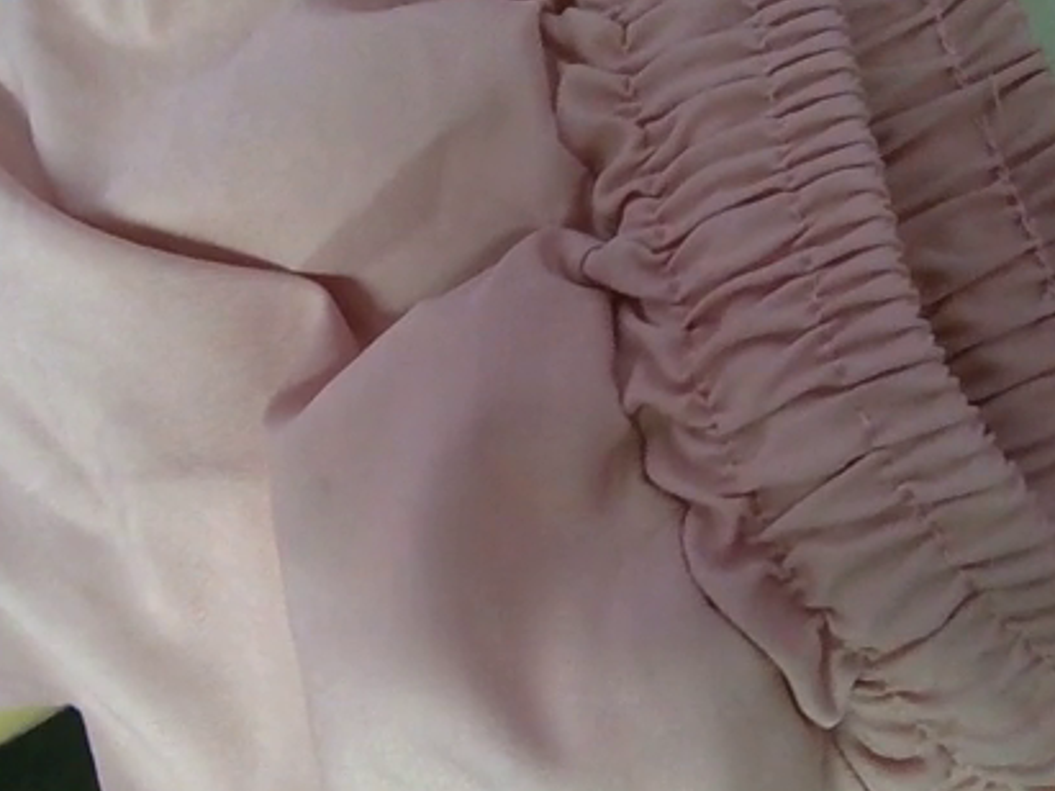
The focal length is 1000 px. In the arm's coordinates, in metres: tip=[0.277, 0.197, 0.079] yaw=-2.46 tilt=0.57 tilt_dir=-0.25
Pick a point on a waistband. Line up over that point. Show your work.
Waistband: at (892, 378)
Going straight down, the gripper lands at: (664, 663)
Error right in the image ≈ 0.026 m
Error up in the image ≈ 0.033 m
Image right, in the arm's axes = (cos(yaw), sin(yaw)) = (cos(-2.46), sin(-2.46)) = (-0.777, -0.630)
Image up, in the arm's axes = (-sin(yaw), cos(yaw)) = (0.630, -0.777)
Move = error right · image right + error up · image up = 0.026 · (-0.777, -0.630) + 0.033 · (0.630, -0.777) = (0.001, -0.042) m
Goal = tip + move = (0.277, 0.197) + (0.001, -0.042) = (0.278, 0.155) m
Length of the move = √(0.001² + (-0.042)²) = 0.042 m
Lined up before moving (within 0.02 m)? 0.042 ≥ 0.02, so no
